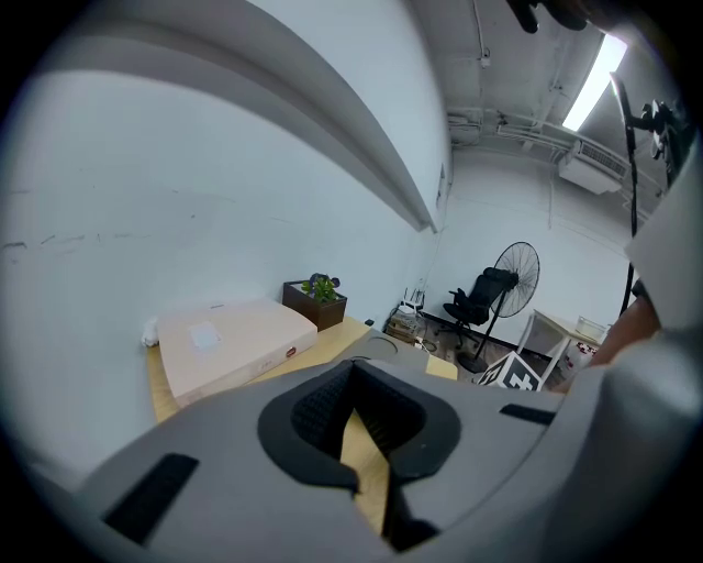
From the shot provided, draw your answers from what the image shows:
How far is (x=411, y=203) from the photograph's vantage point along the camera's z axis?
4.584 feet

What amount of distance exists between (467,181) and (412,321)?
243.9cm

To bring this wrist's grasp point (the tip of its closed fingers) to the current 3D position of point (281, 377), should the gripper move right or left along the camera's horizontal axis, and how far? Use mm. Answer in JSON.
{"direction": "left", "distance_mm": 47}

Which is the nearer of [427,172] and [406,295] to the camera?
[427,172]

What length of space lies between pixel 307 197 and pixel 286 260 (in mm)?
233

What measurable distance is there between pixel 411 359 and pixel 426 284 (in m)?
2.49

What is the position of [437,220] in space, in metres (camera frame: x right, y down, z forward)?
(1.230, -0.891, 2.149)

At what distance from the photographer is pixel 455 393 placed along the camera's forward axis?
0.202ft

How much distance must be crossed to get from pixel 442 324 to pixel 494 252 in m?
1.42

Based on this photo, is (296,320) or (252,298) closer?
(296,320)

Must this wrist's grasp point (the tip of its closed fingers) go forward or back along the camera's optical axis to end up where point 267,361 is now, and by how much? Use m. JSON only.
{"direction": "forward", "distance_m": 0.175}

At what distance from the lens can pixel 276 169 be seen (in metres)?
0.41

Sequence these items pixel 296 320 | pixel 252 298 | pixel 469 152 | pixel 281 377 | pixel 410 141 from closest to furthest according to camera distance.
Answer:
pixel 281 377 → pixel 296 320 → pixel 252 298 → pixel 410 141 → pixel 469 152

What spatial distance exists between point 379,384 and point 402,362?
0.33m

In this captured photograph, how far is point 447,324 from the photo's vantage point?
2.48m

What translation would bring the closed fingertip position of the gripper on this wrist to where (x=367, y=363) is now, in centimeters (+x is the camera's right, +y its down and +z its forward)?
(0.2, -0.2, -1.1)

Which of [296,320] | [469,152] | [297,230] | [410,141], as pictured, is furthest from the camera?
[469,152]

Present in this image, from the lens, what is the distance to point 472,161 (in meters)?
2.04

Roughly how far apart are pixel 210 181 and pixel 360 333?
606mm

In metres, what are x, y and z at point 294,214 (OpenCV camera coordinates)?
(-0.193, -0.229, 0.523)

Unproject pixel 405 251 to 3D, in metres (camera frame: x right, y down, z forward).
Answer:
(0.581, -0.337, 1.729)

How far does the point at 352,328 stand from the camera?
0.56 m

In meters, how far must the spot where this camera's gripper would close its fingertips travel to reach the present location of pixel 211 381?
0.26

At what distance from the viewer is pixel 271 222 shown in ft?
1.52

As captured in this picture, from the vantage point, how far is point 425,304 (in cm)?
264.8

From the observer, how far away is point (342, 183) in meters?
0.65
